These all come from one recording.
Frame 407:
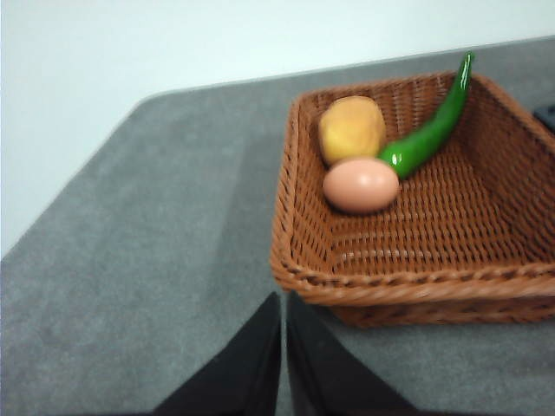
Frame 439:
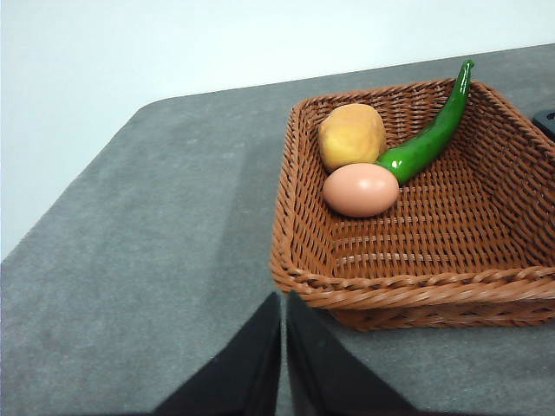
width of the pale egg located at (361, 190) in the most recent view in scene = 5.9 centimeters
